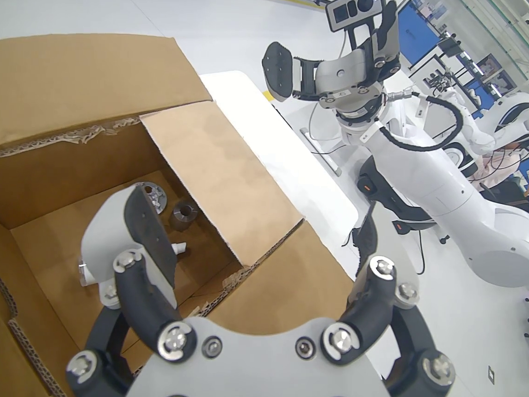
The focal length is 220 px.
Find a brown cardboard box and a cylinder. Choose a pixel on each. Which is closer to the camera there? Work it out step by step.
Brown cardboard box: pixel (52, 134), depth ≈ 21.0 cm
Cylinder: pixel (184, 214), depth ≈ 36.4 cm
Compare the depths: 21.0 < 36.4
Closer: brown cardboard box
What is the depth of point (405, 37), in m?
4.674
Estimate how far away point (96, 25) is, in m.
1.295
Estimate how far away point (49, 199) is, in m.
0.272
